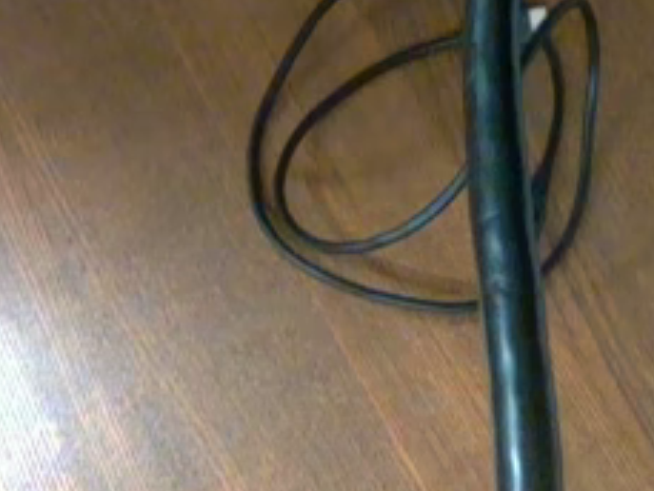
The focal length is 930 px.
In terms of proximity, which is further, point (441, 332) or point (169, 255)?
point (169, 255)

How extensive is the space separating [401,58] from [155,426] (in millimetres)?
233

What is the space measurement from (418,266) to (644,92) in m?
0.16

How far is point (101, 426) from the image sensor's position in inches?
18.67

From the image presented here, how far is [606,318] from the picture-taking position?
1.504ft

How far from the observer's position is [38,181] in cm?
52.8

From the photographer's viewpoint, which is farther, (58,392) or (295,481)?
(58,392)

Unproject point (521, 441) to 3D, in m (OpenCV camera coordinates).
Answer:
(0.017, 0.017, 0.081)

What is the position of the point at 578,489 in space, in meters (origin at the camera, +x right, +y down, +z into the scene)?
(0.120, 0.118, 0.428)

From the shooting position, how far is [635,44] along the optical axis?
1.691ft

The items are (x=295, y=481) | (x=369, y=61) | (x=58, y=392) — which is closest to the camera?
(x=295, y=481)

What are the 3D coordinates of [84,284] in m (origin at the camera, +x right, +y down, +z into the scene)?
(-0.116, 0.021, 0.503)

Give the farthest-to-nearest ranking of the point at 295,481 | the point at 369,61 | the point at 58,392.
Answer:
the point at 369,61, the point at 58,392, the point at 295,481

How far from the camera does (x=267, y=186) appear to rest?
510 millimetres

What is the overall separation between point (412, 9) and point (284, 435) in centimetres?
24.7

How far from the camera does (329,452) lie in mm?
453

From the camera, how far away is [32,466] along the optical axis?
1.548 ft

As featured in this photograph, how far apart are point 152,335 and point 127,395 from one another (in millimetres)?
32

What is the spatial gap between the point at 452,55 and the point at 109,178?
0.19 m

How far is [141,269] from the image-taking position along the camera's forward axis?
0.50 metres

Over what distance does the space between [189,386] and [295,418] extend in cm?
5.4

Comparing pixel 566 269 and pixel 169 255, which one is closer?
pixel 566 269

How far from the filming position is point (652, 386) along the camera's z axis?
0.44m
